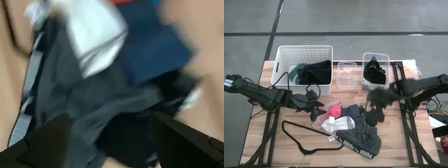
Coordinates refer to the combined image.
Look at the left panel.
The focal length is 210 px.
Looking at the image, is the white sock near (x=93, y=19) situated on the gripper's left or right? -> Left
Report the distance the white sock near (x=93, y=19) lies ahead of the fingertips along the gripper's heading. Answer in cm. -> 23.4 cm
